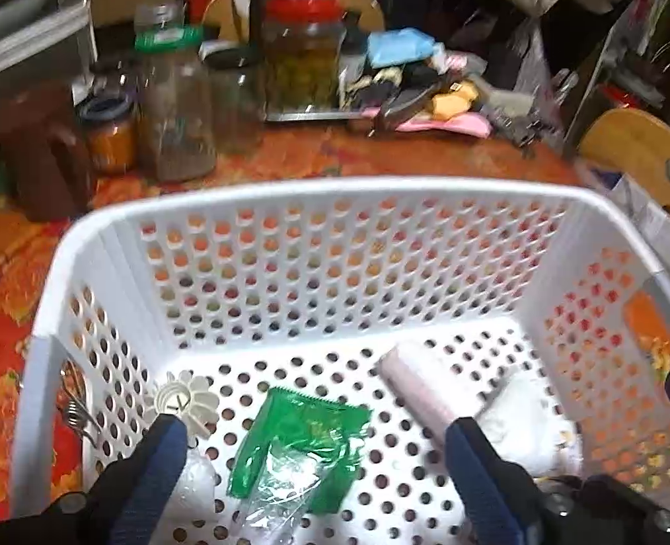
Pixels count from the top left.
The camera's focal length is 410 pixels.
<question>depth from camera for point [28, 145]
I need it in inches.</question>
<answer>10.2 inches.</answer>
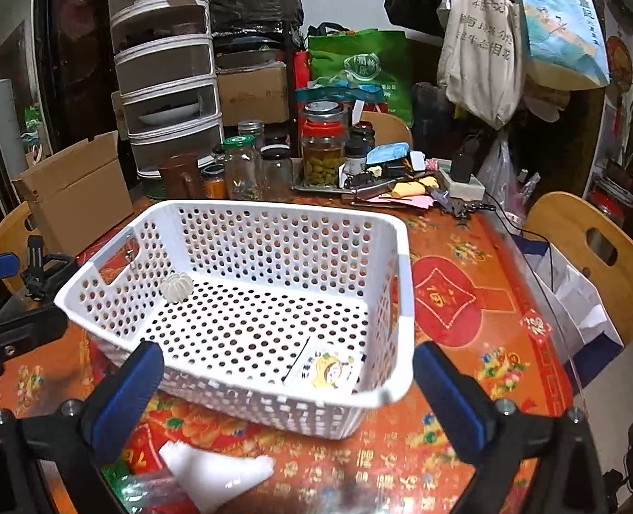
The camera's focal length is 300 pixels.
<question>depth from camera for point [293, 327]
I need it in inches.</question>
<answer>12.6 inches.</answer>
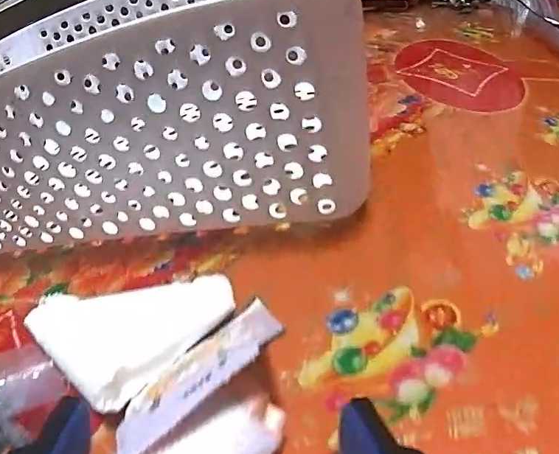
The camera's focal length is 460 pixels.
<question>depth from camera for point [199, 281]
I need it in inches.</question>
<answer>7.4 inches.</answer>
